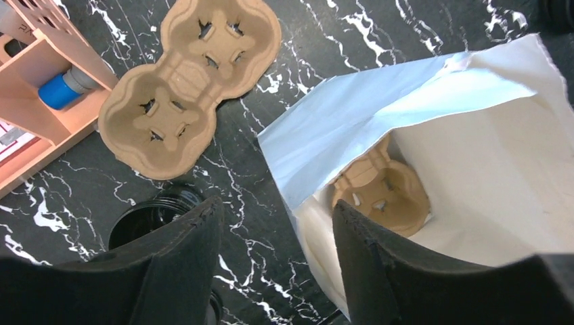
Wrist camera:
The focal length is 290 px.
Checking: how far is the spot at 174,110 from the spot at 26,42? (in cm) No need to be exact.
14 cm or so.

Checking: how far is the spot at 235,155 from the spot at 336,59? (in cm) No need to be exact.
17 cm or so.

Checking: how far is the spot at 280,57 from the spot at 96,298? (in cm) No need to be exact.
34 cm or so.

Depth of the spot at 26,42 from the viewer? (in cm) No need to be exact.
Roughly 25 cm.

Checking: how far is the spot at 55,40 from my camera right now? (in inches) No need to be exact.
It's 10 in away.

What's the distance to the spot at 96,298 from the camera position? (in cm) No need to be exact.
Close to 5 cm.

